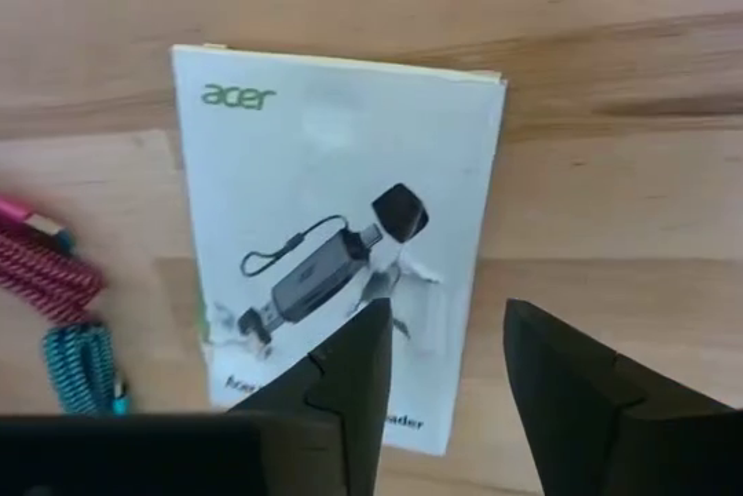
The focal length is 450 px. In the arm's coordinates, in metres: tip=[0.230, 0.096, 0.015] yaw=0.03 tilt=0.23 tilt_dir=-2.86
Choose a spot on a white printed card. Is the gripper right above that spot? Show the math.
White printed card: at (341, 236)
Spot straight below the gripper: (469, 276)
Offset right in the picture: about -0.039 m
Offset up in the picture: about 0.009 m
Picture right, in the arm's axes = (cos(yaw), sin(yaw)) = (cos(0.03), sin(0.03)) = (1.000, 0.030)
Picture up, in the arm's axes = (-sin(yaw), cos(yaw)) = (-0.030, 1.000)
Move = offset right * picture right + offset up * picture up = -0.039 * (1.000, 0.030) + 0.009 * (-0.030, 1.000) = (-0.039, 0.008) m
Target = tip + move = (0.230, 0.096) + (-0.039, 0.008) = (0.191, 0.104) m
Distance to move = sqrt((-0.039)^2 + 0.008^2) = 0.040 m
Lined up (within 0.02 m)? 0.040 >= 0.02, so no
